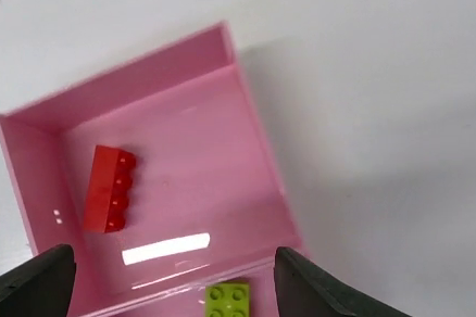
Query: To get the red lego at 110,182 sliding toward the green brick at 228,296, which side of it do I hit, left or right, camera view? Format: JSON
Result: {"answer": "left"}
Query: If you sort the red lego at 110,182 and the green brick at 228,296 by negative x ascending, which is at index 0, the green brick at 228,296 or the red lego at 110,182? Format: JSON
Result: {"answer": "the green brick"}
